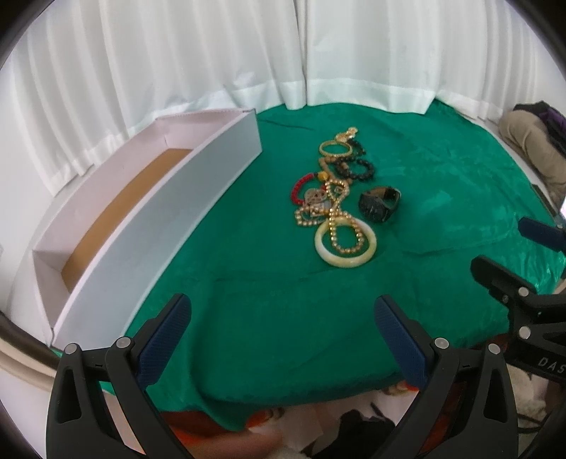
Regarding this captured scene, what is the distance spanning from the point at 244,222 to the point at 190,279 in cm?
11.3

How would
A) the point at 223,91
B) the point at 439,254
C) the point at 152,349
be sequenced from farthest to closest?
the point at 223,91 → the point at 439,254 → the point at 152,349

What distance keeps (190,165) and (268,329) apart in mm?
232

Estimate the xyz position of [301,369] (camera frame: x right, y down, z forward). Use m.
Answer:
(0.020, 0.133, 0.184)

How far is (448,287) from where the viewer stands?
0.206 meters

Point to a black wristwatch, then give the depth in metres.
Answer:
[379, 204], 0.267 metres

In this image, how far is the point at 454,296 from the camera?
19.7 cm

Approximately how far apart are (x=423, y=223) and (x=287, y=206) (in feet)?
0.683

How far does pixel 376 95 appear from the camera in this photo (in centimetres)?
53.0

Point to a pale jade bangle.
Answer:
(346, 244)

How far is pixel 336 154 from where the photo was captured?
0.391 m

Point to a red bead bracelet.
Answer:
[299,186]

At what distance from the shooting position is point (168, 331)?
0.077 metres

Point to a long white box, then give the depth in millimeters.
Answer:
(149, 219), 232 millimeters

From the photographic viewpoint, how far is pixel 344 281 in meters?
0.236

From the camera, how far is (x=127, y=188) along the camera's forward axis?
1.433ft

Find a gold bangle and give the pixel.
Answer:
[335,147]

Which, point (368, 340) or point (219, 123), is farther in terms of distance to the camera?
point (219, 123)

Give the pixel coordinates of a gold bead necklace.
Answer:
(338,215)

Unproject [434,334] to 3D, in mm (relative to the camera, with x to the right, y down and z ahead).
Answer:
(169, 111, 178)

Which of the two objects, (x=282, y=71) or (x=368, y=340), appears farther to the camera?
(x=282, y=71)

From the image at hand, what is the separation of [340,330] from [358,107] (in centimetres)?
59.0

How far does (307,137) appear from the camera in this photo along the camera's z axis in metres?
0.461
